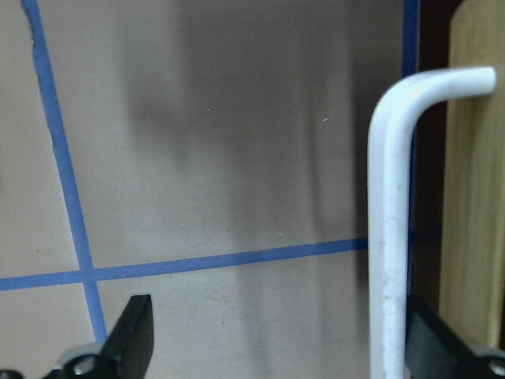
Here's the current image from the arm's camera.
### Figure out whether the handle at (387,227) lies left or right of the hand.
Right, that's it.

